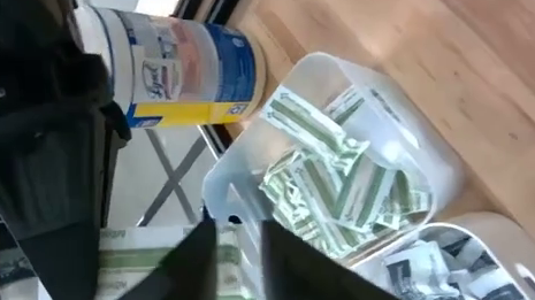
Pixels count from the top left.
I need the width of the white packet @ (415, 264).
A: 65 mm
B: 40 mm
B
